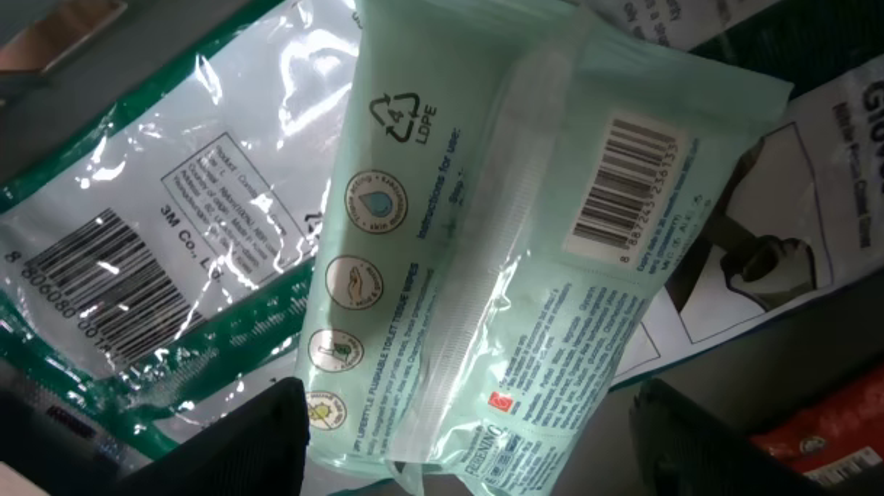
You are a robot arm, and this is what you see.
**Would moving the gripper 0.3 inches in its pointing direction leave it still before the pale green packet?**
Yes.

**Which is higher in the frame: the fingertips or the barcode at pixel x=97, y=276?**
The barcode at pixel x=97, y=276.

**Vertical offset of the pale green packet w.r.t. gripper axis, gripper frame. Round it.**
Up 2 inches.

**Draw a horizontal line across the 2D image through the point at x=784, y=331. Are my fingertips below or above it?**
Below.

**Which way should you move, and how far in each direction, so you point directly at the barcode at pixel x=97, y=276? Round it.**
Left 4 inches, up 0 inches.

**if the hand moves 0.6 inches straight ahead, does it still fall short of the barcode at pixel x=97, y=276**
Yes.

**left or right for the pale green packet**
Right.

